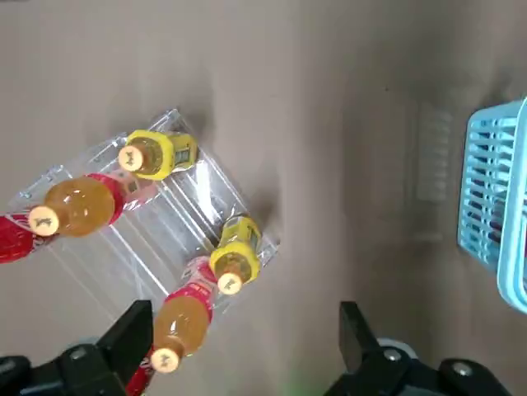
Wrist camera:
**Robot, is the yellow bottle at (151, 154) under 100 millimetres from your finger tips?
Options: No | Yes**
No

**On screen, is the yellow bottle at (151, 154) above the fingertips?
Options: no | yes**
yes

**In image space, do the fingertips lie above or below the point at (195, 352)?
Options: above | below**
above

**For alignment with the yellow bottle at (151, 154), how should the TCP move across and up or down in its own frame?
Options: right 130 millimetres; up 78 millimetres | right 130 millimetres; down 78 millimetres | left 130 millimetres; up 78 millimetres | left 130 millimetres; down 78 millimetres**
left 130 millimetres; up 78 millimetres

